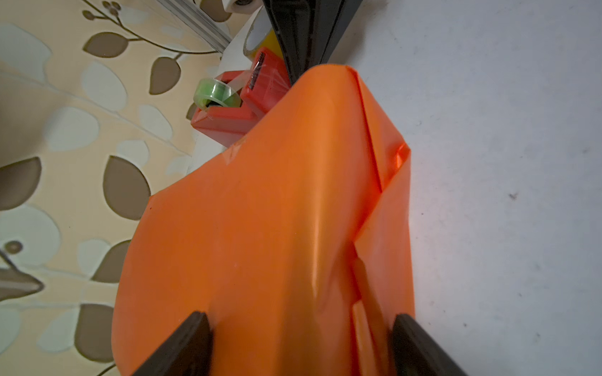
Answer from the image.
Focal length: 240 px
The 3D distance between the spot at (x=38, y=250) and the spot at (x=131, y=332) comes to 33 cm.
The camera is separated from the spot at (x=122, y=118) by 47 cm.
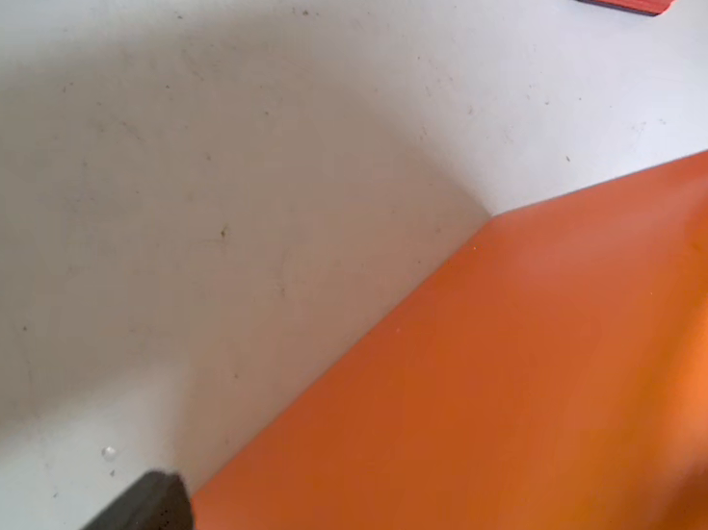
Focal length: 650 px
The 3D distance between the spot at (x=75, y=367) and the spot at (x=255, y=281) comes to 4 cm.
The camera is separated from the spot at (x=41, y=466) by 17 cm.
